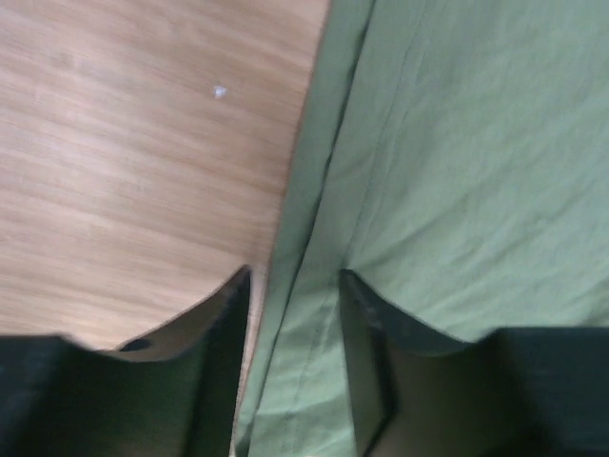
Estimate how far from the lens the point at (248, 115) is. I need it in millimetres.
126
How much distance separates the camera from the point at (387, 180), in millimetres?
143
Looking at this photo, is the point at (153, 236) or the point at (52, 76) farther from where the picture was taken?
point at (153, 236)
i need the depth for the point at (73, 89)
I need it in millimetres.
116
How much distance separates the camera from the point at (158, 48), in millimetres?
114
